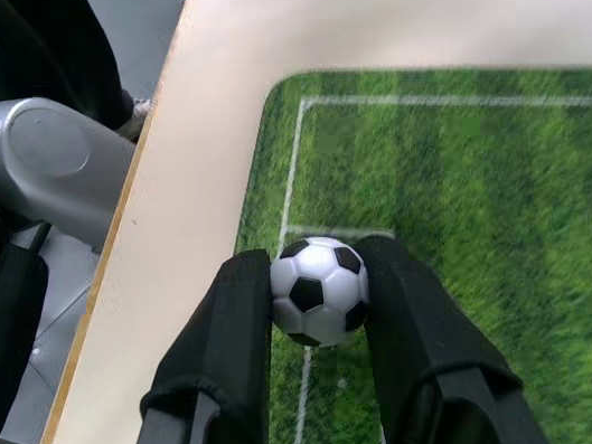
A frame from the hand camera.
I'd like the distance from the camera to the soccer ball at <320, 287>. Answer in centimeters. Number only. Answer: 8.3
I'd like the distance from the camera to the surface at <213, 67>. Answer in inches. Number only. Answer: 6.4
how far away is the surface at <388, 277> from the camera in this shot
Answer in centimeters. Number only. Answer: 7.8
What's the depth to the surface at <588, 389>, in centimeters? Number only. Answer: 10.0
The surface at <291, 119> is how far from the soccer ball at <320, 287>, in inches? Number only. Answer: 3.2
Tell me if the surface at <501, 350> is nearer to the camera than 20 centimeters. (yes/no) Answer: yes
